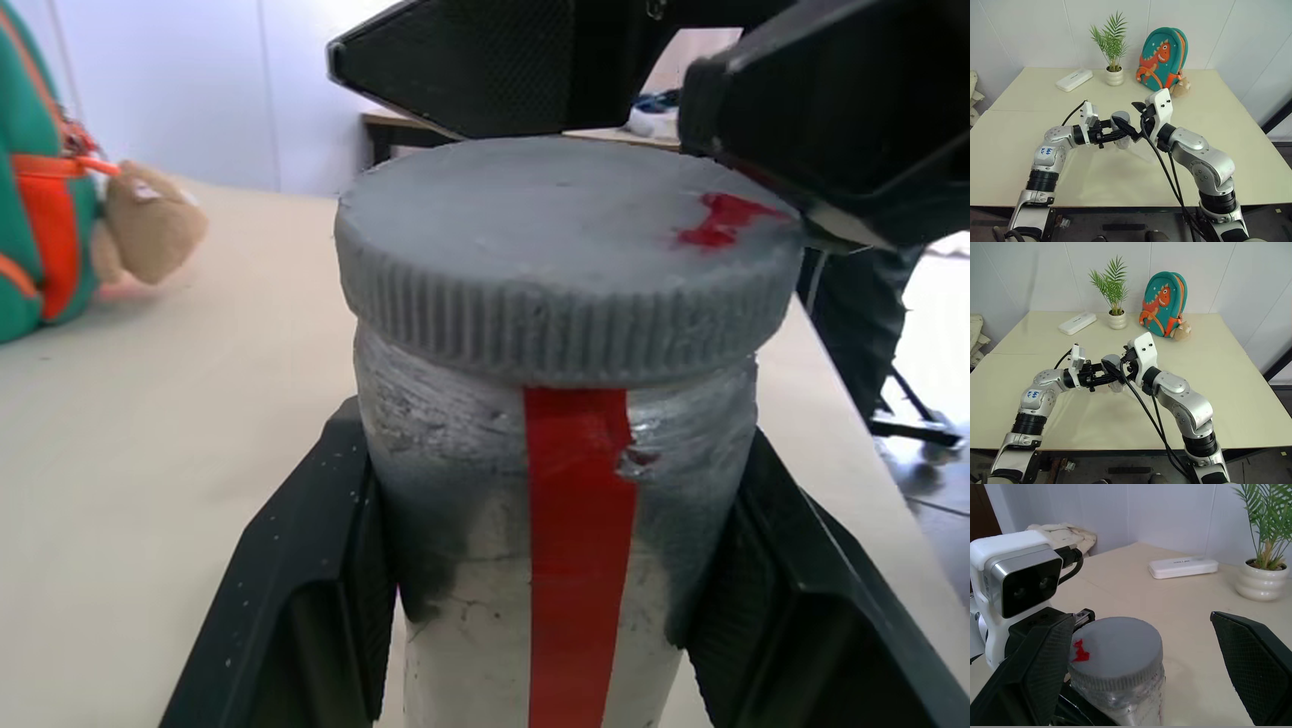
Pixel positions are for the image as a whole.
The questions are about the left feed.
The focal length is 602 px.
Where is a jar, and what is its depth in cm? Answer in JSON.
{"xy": [564, 534], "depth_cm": 5.9}
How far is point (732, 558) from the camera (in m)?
0.066
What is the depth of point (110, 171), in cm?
46.5
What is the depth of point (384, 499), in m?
0.071
